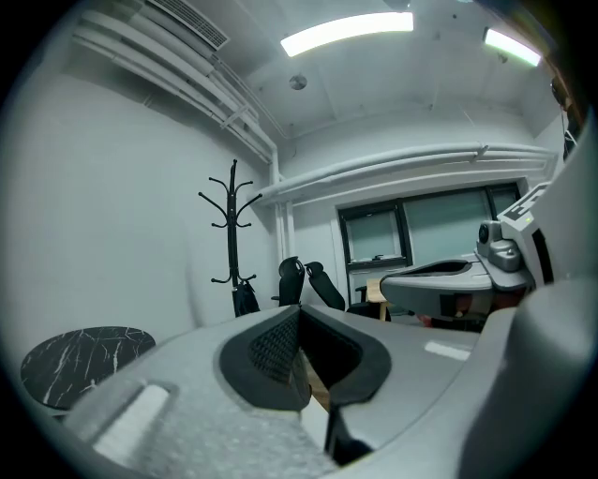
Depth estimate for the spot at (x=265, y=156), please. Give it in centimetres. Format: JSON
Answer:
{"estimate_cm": 205.7}
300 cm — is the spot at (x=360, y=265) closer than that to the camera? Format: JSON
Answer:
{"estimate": true}
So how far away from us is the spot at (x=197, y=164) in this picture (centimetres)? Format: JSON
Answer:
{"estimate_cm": 126.5}
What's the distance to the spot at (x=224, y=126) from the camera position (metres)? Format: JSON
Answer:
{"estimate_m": 1.307}
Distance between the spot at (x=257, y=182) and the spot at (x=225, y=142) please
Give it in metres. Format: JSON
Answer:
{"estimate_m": 0.833}
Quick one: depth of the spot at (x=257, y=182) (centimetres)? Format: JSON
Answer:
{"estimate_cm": 229.2}
